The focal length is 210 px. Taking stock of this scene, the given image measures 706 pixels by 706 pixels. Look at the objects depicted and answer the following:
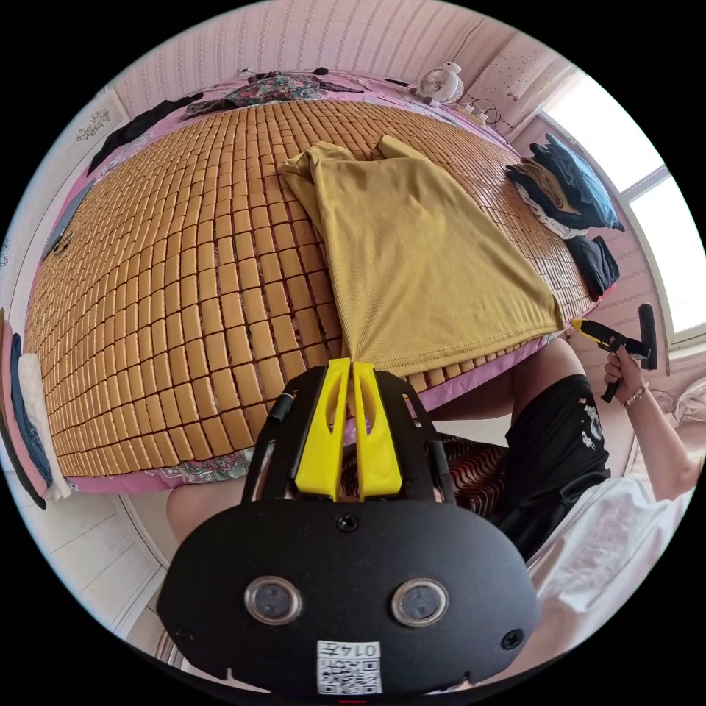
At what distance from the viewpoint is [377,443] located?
0.075 metres

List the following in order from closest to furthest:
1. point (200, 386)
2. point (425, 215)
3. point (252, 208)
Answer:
point (200, 386), point (252, 208), point (425, 215)

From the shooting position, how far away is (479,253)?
0.882 ft

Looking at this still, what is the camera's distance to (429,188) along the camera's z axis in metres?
0.274

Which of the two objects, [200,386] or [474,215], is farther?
[474,215]

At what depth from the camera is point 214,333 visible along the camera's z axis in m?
0.177

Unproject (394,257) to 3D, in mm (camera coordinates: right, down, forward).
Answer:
(46, -124, 232)

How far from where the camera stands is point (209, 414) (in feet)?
0.536

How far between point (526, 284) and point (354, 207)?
322mm

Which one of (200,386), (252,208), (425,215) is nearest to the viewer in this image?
(200,386)

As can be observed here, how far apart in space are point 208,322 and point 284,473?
7.26 inches

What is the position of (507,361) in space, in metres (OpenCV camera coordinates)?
(0.247, 0.004, 0.286)

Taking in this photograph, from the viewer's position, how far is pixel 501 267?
0.277 metres

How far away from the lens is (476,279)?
0.258 meters

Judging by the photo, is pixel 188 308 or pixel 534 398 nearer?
pixel 188 308

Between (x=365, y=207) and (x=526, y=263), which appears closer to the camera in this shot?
(x=365, y=207)

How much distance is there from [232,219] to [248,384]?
205 mm

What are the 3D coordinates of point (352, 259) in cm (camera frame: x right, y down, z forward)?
(-0.4, -11.2, 21.9)

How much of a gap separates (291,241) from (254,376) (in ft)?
0.505

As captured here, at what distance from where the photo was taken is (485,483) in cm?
27.2

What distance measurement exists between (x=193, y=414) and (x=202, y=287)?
0.132 metres

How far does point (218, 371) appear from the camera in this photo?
0.568 ft

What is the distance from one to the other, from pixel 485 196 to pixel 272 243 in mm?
454
